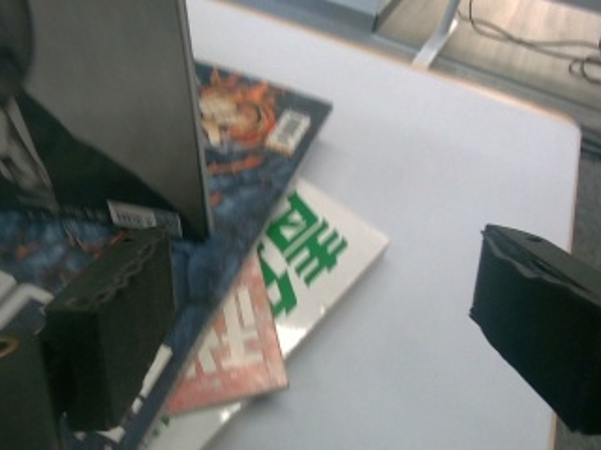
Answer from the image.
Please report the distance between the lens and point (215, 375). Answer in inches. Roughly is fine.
About 7 in.

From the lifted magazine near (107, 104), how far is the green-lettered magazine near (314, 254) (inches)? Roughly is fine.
About 5 in.

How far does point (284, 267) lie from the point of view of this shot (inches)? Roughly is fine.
About 9 in.

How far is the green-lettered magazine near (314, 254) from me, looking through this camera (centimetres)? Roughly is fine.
About 24 cm.

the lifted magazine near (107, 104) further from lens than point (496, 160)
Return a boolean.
False

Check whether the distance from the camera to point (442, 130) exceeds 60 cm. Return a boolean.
False

